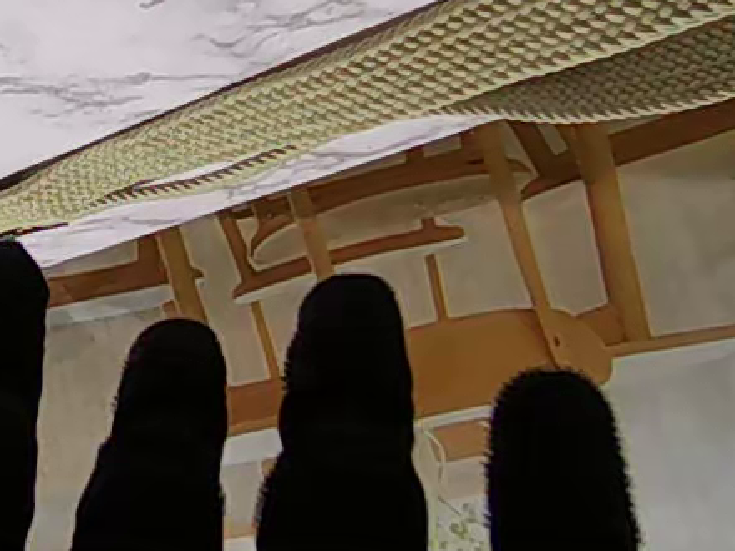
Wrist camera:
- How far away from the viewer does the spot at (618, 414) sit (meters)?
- 0.606 m.
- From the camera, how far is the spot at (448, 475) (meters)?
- 0.601 m.
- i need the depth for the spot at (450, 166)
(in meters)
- 0.637 m.
